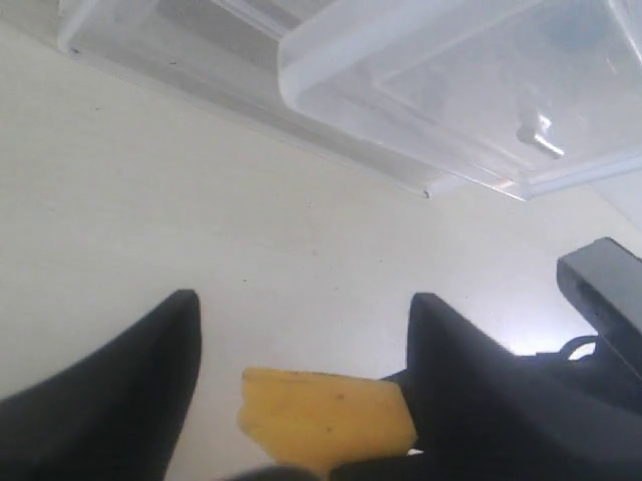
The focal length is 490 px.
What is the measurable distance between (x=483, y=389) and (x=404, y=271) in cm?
34.4

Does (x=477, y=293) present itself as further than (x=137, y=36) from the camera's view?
Yes

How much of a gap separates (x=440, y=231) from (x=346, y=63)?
395mm

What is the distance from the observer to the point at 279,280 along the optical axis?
0.31 metres

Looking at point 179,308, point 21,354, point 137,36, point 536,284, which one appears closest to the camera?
point 179,308

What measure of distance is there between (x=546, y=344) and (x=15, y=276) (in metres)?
0.54

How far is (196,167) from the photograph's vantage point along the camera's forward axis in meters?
0.30

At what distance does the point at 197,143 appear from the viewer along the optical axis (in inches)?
12.09

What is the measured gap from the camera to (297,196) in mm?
356

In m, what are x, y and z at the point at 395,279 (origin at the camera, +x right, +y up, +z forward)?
(0.063, -0.050, 0.404)

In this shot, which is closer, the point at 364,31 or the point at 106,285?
the point at 364,31

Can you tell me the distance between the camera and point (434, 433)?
10.5 cm

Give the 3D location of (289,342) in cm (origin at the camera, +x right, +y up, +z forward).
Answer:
(-1.8, -7.4, 29.6)

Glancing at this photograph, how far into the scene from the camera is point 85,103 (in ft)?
0.85

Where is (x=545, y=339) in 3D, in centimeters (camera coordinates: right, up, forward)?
(25.9, -13.9, 57.2)

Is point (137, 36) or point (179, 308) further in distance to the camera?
point (137, 36)

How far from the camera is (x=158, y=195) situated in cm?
27.0

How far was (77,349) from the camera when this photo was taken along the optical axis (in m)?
0.21

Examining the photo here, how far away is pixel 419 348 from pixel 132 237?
18.1 cm

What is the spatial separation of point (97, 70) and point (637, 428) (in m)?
0.29

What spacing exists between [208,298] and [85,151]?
3.82 inches

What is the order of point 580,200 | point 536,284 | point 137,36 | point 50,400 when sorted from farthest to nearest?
point 580,200 → point 536,284 → point 137,36 → point 50,400

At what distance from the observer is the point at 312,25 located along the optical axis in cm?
12.1
